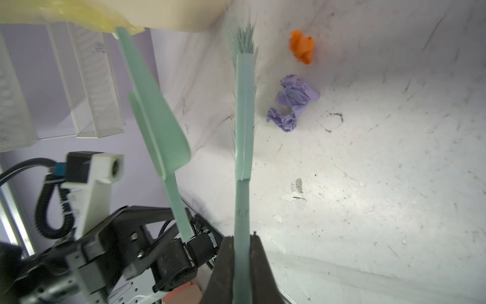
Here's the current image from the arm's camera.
Point to the crumpled lilac paper scrap. (Use N/A if it's out of view.)
column 294, row 101
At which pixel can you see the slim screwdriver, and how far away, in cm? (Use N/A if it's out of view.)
N/A
Where in the image can you see a crumpled orange paper scrap? (Use N/A if it's out of view.)
column 302, row 47
